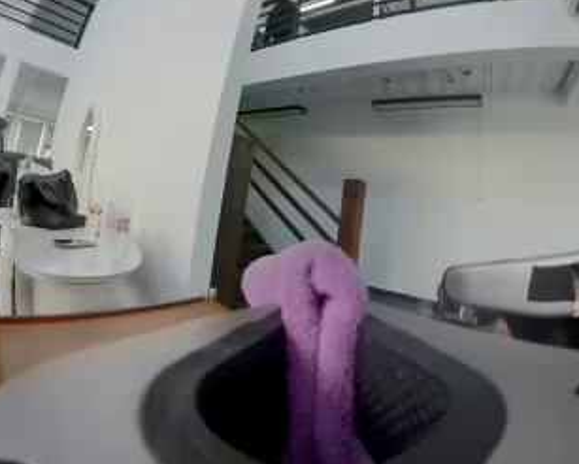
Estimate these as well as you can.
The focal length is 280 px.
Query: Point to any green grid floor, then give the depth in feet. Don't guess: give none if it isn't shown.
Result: none
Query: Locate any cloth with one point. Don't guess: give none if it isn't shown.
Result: (321,402)
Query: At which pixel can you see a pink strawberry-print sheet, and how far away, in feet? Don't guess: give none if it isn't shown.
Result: none
